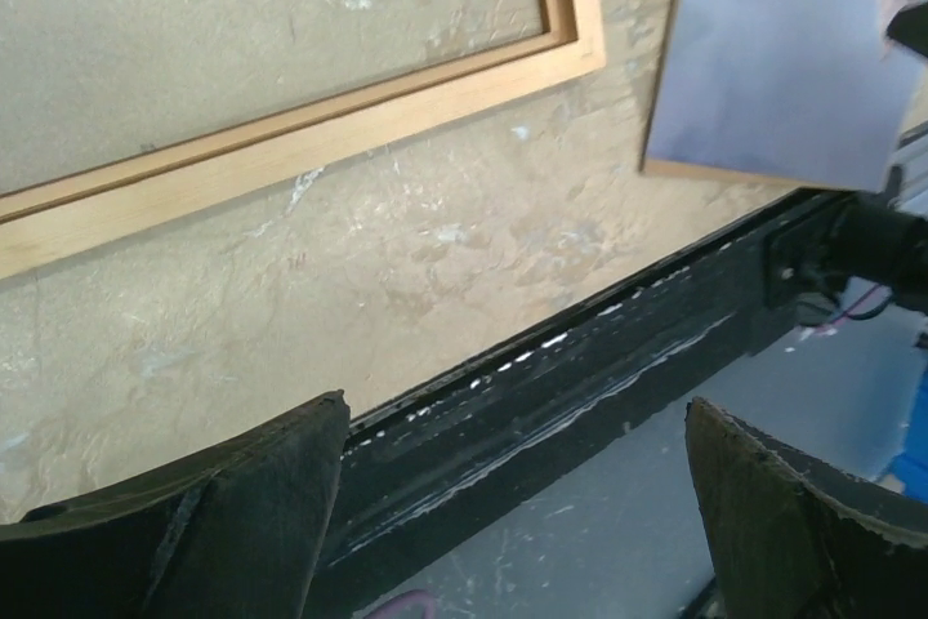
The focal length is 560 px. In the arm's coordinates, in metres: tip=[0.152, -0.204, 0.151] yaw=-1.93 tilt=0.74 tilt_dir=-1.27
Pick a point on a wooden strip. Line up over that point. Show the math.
Wooden strip: at (58, 231)
Spot straight below the gripper: (350, 270)
Error right in the image ≈ -0.092 m
Error up in the image ≈ 0.035 m
Image right, in the arm's axes = (cos(yaw), sin(yaw)) = (cos(-1.93), sin(-1.93)) = (-0.352, -0.936)
Image up, in the arm's axes = (-sin(yaw), cos(yaw)) = (0.936, -0.352)
Move = error right × image right + error up × image up = -0.092 × (-0.352, -0.936) + 0.035 × (0.936, -0.352) = (0.065, 0.074) m
Goal = tip + move = (0.152, -0.204) + (0.065, 0.074) = (0.217, -0.130) m
Distance to move = √(0.065² + 0.074²) = 0.098 m
Lined up before moving (within 0.02 m)? 0.098 ≥ 0.02, so no
